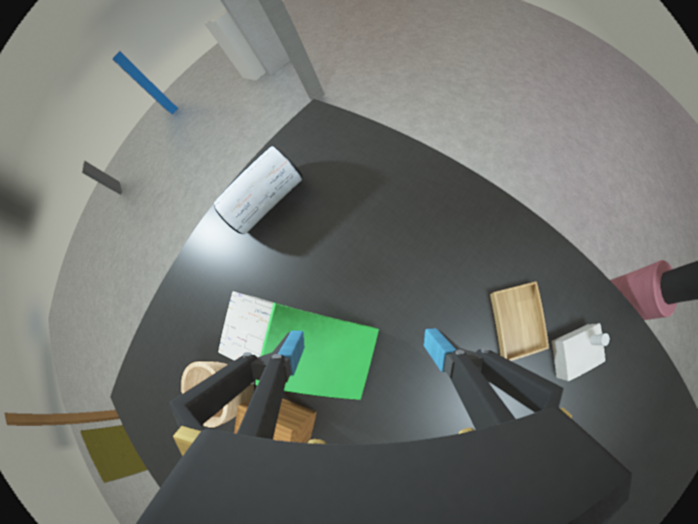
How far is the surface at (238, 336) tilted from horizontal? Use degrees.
0

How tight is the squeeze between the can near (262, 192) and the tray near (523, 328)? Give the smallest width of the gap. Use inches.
11.2

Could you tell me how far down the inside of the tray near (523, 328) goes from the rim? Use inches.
0.5

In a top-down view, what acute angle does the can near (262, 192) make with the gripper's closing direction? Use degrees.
41

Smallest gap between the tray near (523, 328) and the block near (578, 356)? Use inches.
0.6

